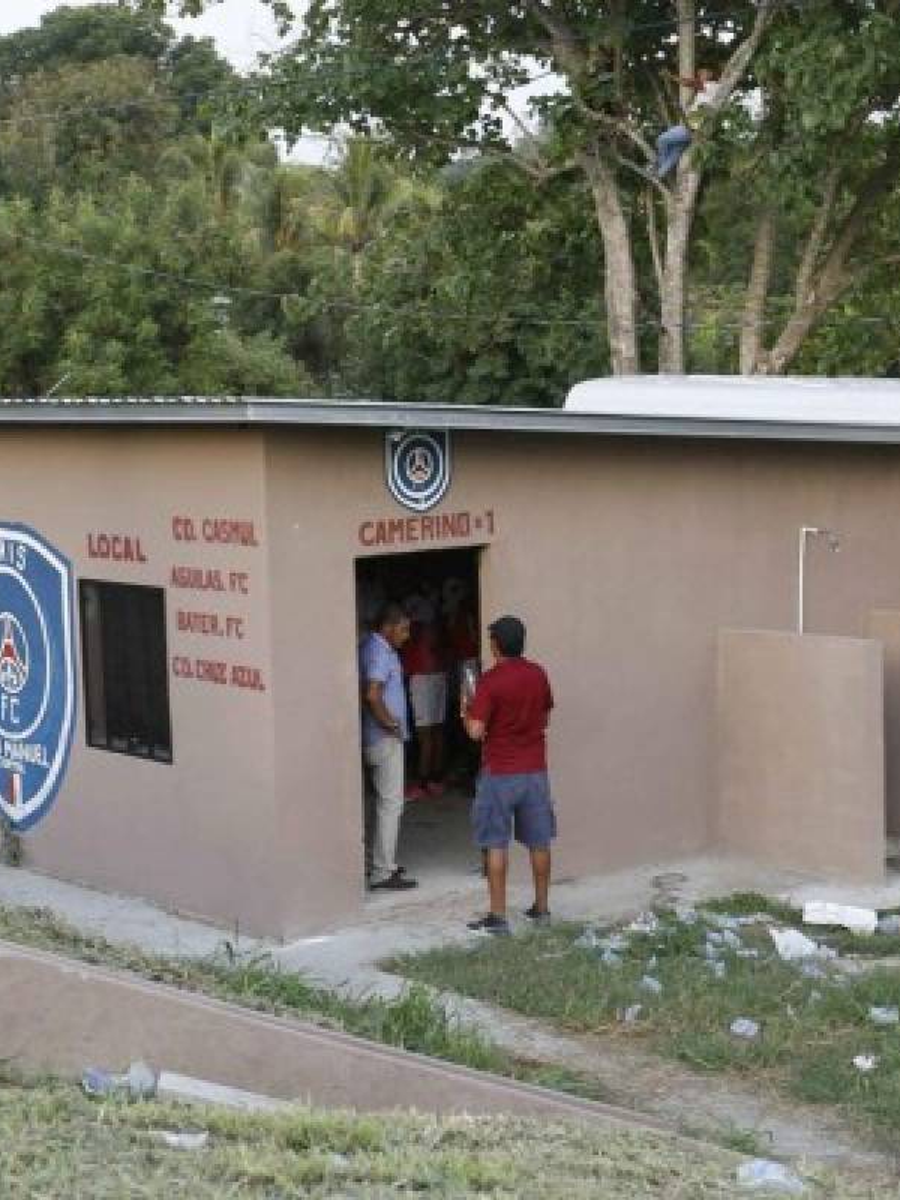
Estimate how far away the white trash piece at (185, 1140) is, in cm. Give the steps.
Edges: (155, 1136), (208, 1139)
Physical size ≈ 11.9 cm
Size in pixels = sqrt((208 - 155)^2 + (1139 - 1136)^2) = 53 px
Focal length ≈ 2230 px
Distance from the camera = focal length * physical size / size in pixels = 2230 * 11.9 / 53 = 500.7 cm
